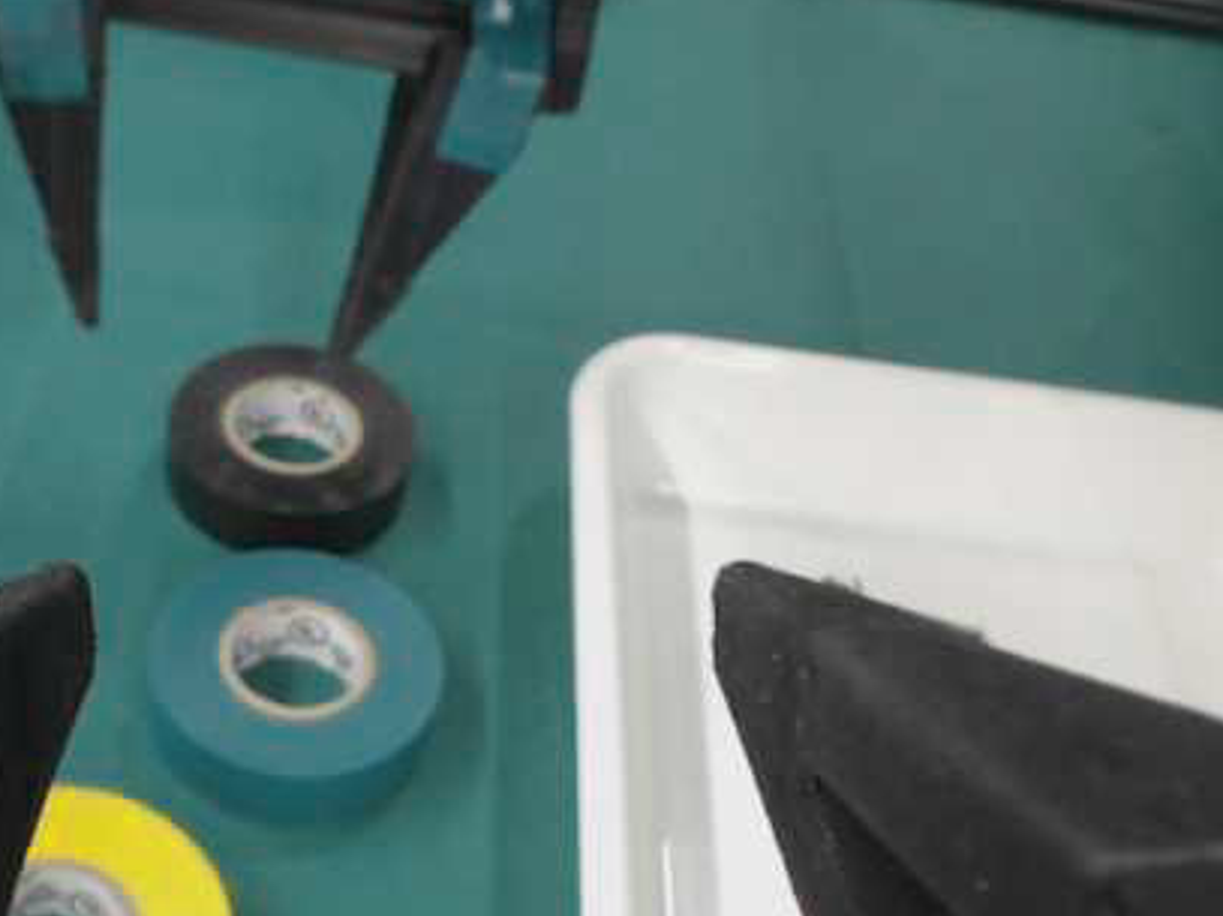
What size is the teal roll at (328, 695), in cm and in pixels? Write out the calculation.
True size: about 6.7 cm
Endpoints: (151, 637), (425, 728)
Size in the image = sqrt((425 - 151)^2 + (728 - 637)^2) = 289 px
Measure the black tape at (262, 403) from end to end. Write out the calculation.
True size: about 6.2 cm
Endpoints: (169, 444), (412, 452)
Size in the image = sqrt((412 - 169)^2 + (452 - 444)^2) = 243 px
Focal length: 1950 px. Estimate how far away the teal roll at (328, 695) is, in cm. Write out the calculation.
Distance from the camera = focal length * true size / size in the image = 1950 * 6.7 / 289 = 45.2 cm
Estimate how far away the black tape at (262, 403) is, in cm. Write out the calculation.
Distance from the camera = focal length * true size / size in the image = 1950 * 6.2 / 243 = 49.8 cm
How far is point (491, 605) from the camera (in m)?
0.500
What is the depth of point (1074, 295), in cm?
64.2
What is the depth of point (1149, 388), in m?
0.614
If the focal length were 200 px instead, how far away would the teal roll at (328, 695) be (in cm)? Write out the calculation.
Distance from the camera = focal length * true size / size in the image = 200 * 6.7 / 289 = 4.6 cm
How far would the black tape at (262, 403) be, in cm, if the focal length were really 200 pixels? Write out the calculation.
Distance from the camera = focal length * true size / size in the image = 200 * 6.2 / 243 = 5.1 cm
